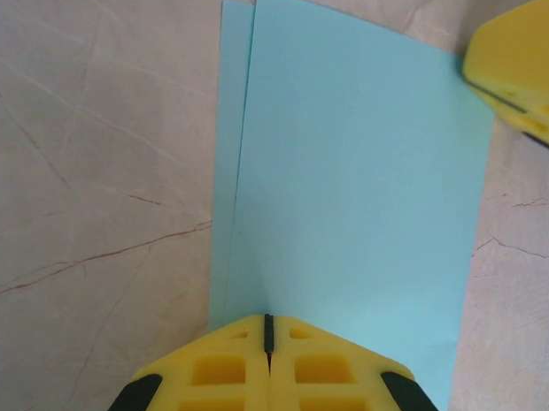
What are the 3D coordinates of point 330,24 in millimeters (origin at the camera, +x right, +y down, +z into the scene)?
(14, -45, 85)

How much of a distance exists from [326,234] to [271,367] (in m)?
0.042

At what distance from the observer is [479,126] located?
120mm

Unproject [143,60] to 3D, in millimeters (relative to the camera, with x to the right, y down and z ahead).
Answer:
(-26, -29, 68)

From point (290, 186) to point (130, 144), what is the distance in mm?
39

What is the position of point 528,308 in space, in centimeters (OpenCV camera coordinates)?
(11.8, 4.8, 16.3)

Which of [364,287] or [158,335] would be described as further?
[364,287]

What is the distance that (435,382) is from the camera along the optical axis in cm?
13.9

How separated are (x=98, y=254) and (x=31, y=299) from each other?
0.015 metres

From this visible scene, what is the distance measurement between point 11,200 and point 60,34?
3.1 centimetres

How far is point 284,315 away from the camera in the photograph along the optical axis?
3.79 inches

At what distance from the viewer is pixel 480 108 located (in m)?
0.118

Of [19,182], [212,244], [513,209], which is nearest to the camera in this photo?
[19,182]

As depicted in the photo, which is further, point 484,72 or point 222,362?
point 484,72

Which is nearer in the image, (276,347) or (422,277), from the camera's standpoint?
(276,347)

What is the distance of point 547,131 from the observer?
0.364 ft

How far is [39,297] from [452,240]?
0.409 ft

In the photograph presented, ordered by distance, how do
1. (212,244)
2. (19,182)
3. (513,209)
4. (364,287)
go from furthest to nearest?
(513,209) → (364,287) → (212,244) → (19,182)

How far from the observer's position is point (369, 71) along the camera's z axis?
9.3 cm

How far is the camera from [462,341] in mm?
143

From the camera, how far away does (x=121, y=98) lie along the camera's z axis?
0.221ft

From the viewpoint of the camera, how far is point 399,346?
12.4 cm

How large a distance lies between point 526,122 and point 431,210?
0.041 metres
